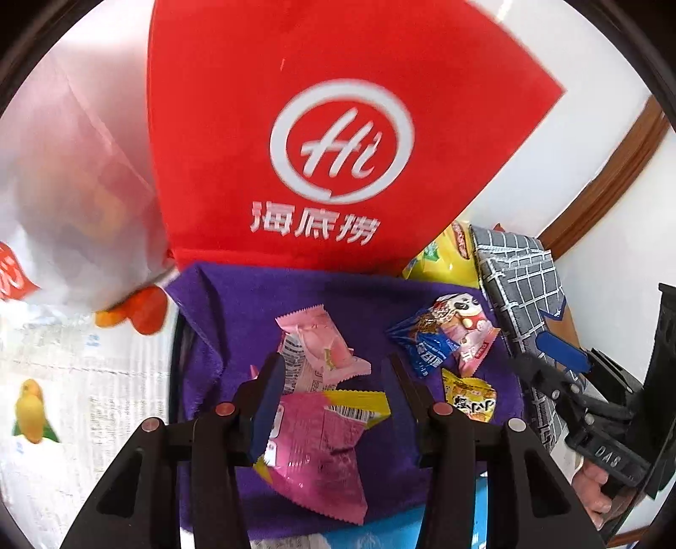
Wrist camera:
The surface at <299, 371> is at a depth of 0.169 meters.
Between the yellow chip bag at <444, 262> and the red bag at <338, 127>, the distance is 0.222 meters.
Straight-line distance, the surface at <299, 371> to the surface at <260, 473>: 0.077 meters.
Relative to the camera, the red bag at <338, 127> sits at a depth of 0.120 meters.
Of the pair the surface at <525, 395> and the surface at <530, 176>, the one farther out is the surface at <530, 176>.
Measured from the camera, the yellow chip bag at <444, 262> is 0.292 meters away.
